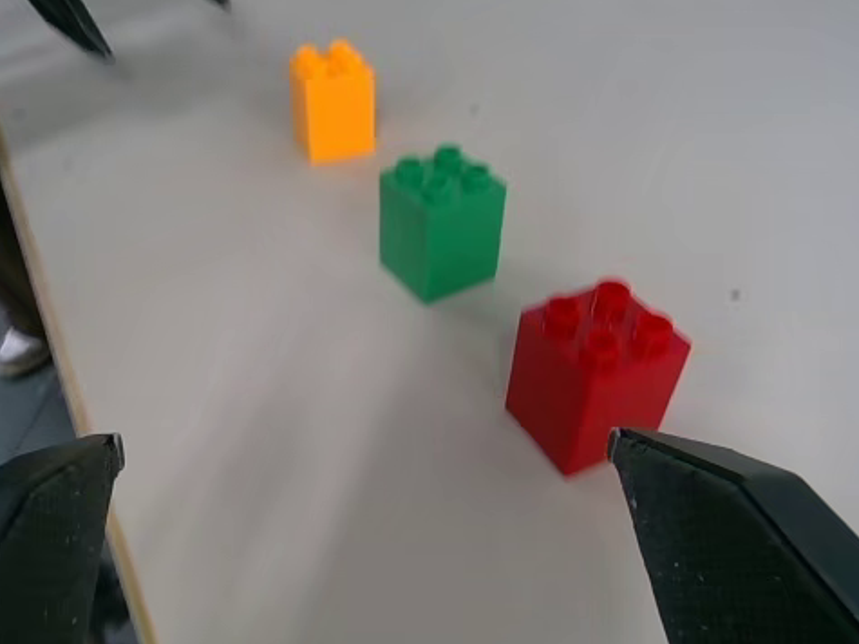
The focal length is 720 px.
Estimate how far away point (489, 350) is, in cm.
23.1
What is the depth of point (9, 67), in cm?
42.4
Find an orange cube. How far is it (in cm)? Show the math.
Pixel: (333, 85)
Edges: (331, 44), (334, 160)
Size in the image = sqrt((334 - 331)^2 + (160 - 44)^2) = 116 px
Real size: about 5.0 cm
Distance from the camera = focal length * real size / size in the image = 720 * 5.0 / 116 = 31.0 cm
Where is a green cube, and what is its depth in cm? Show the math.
Pixel: (442, 203)
Edges: (443, 147), (443, 295)
Size in the image = 295 - 147 = 148 px
Real size: about 4.9 cm
Distance from the camera = focal length * real size / size in the image = 720 * 4.9 / 148 = 23.8 cm
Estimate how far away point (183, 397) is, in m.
0.223
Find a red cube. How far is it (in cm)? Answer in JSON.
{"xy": [597, 360], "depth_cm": 16.9}
